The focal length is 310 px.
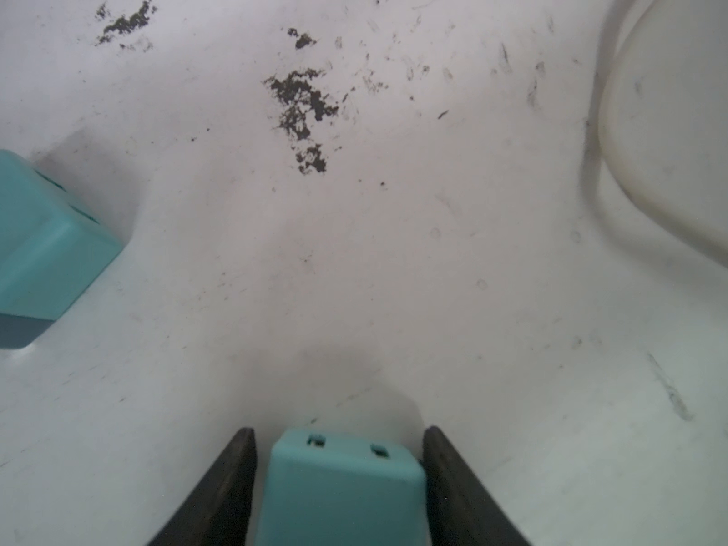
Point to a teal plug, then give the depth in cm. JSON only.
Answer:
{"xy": [343, 487], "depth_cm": 7.5}

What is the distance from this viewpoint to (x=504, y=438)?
0.339 feet

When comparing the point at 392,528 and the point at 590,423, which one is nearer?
the point at 392,528

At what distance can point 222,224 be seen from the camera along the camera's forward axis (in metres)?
0.111

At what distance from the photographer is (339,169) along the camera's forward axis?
0.392 ft

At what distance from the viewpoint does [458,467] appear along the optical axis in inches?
3.12

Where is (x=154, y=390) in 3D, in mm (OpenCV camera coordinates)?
(-70, 37, 97)

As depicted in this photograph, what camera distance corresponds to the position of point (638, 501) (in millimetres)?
102

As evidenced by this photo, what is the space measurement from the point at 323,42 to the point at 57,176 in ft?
0.395

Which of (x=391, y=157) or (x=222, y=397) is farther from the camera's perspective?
(x=391, y=157)

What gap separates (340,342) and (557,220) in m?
0.090

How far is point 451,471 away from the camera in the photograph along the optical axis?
7.8 centimetres

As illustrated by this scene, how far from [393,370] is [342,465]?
35mm

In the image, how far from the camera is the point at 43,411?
0.094 meters

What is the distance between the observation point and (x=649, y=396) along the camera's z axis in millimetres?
109

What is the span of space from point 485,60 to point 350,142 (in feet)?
0.225

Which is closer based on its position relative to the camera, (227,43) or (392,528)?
(392,528)

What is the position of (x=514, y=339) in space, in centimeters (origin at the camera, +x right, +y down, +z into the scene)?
(5.1, 2.1, 11.0)
